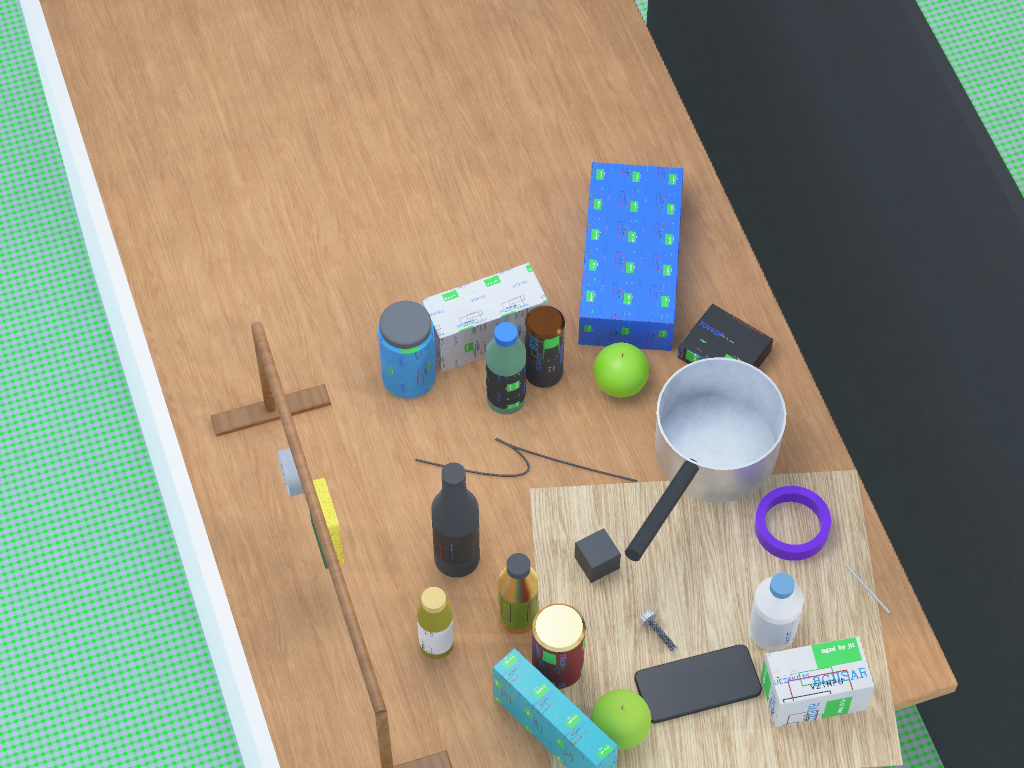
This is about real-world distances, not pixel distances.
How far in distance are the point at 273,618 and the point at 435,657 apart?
0.716 ft

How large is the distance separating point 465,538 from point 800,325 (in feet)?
3.897

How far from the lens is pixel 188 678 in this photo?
411.3 cm

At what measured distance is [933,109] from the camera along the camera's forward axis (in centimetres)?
323.3

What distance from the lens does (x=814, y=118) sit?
12.206 feet

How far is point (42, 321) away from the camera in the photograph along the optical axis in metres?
4.474

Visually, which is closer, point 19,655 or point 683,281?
point 683,281

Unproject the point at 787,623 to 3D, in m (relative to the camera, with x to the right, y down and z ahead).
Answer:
(0.345, 0.300, 3.058)

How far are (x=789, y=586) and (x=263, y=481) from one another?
72.4cm

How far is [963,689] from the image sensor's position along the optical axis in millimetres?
3816

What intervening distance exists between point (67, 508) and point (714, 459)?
1.465m

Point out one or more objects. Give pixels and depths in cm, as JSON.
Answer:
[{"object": "block", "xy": [597, 555], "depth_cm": 314.6}]

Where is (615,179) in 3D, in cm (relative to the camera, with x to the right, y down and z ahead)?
(14.5, -28.6, 341.4)

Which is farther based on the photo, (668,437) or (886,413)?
(886,413)

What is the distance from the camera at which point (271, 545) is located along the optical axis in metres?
3.204

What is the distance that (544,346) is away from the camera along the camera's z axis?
322.8cm

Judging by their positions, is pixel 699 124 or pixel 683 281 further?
pixel 699 124

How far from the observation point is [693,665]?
3.106 m
